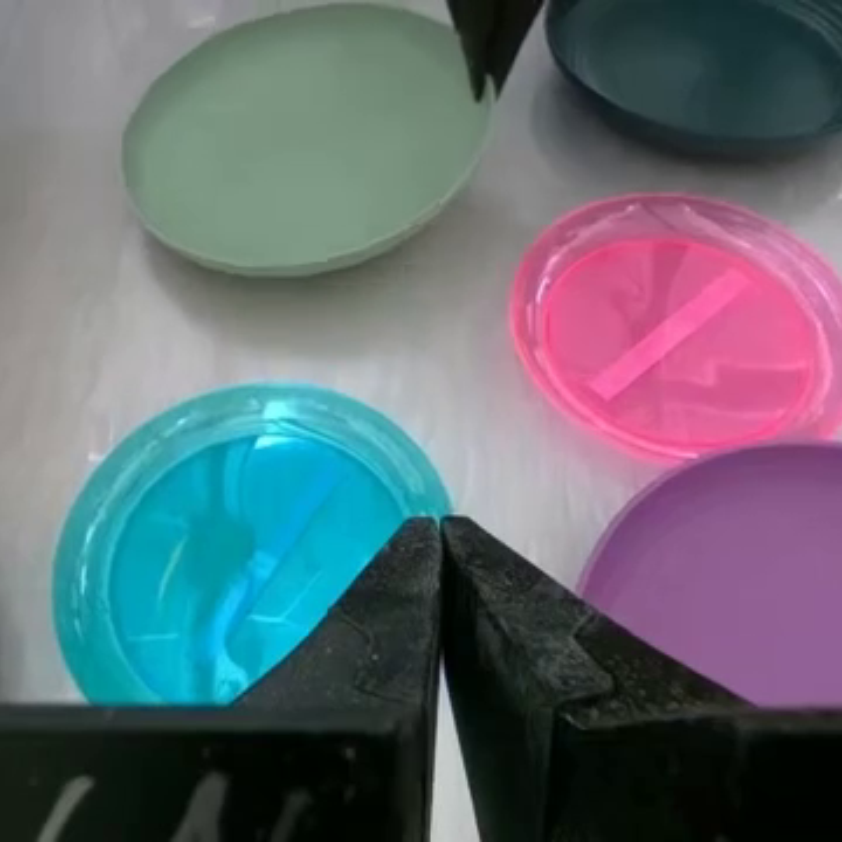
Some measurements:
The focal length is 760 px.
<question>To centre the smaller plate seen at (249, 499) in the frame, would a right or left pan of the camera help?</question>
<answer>left</answer>
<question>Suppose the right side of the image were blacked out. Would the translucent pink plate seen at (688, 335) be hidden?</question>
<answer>yes</answer>
